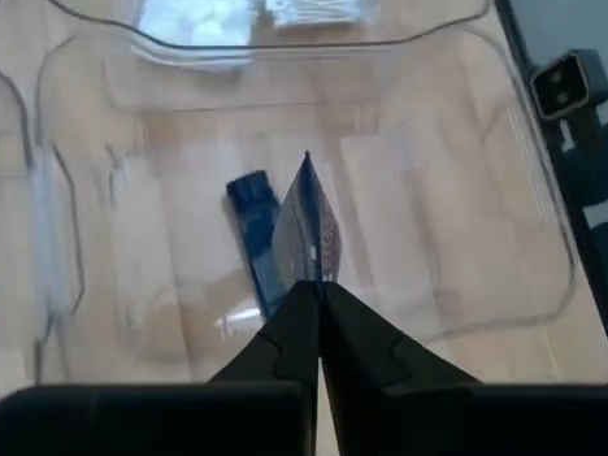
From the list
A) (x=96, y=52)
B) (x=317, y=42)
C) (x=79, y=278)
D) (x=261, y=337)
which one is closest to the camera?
(x=261, y=337)

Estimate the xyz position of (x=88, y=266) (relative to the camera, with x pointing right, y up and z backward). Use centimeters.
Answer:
(-13.6, -2.5, -25.7)

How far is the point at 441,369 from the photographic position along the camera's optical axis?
64mm

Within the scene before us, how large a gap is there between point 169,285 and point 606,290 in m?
0.364

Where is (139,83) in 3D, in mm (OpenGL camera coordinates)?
(-117, 103, -293)

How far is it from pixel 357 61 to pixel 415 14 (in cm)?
8.1

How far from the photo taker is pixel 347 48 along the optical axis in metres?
0.350

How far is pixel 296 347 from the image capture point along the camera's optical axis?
0.230 ft

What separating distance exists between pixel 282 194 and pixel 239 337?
105 millimetres

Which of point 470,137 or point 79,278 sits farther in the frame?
point 470,137

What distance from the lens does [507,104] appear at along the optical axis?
0.388m

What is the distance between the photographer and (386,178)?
1.096 feet

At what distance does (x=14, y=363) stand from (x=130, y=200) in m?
0.118

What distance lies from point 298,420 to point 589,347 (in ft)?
1.326

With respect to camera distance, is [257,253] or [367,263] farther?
[367,263]

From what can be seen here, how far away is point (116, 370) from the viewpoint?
249 mm

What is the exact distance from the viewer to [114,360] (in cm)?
25.0

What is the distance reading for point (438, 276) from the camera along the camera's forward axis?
32.8 centimetres

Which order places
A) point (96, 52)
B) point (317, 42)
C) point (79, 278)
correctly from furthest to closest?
point (317, 42) > point (96, 52) > point (79, 278)

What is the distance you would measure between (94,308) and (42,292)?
0.032 meters

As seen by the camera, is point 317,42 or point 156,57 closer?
point 156,57

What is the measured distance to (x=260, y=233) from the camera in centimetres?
27.1

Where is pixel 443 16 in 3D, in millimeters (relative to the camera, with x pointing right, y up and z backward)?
(127, 193, -390)
